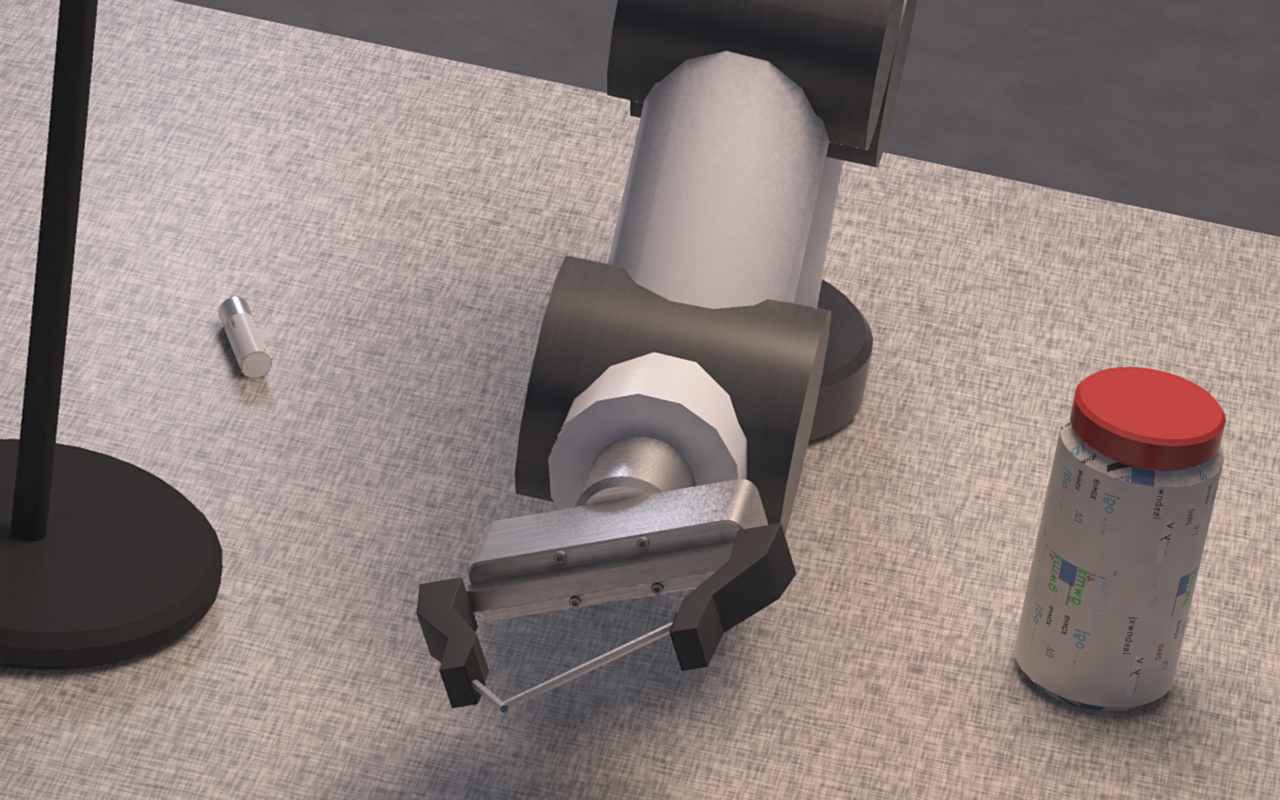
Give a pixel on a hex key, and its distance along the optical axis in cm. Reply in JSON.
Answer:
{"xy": [571, 673], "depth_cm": 200.3}

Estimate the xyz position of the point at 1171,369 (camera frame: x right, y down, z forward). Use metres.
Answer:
(0.251, -0.014, 2.512)

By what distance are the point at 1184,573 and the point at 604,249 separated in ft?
1.42

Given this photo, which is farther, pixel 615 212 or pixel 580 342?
pixel 615 212

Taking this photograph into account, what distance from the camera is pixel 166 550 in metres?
2.21

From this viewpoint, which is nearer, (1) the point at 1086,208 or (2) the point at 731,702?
(2) the point at 731,702

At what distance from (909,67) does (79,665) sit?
291.7 centimetres

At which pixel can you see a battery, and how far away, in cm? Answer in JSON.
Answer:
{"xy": [245, 337], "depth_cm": 238.1}

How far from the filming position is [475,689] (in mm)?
2016

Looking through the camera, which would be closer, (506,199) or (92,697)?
(92,697)

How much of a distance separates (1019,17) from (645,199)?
116.87 inches

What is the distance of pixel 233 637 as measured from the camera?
2.19m

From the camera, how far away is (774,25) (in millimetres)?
2189

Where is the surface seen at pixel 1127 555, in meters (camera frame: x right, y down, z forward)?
(0.201, 0.064, 2.192)

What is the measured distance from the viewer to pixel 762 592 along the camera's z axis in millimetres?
2029

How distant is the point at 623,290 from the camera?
2174mm

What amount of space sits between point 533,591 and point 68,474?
265mm

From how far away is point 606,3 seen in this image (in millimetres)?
5019

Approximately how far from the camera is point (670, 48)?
2.20 metres
